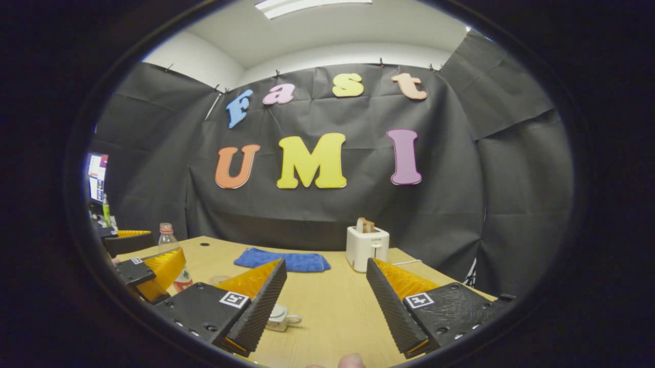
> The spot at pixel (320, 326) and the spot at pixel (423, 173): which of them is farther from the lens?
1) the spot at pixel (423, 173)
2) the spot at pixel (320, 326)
1) the spot at pixel (423, 173)
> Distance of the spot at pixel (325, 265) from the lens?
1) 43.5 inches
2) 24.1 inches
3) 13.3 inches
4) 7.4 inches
2) 24.1 inches
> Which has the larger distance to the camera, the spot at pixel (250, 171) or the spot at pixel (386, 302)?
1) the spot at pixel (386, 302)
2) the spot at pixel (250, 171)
2) the spot at pixel (250, 171)
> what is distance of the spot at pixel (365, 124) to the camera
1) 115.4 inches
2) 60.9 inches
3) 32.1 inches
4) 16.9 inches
3) 32.1 inches
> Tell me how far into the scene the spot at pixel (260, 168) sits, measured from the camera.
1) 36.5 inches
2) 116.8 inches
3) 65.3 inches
1) 36.5 inches
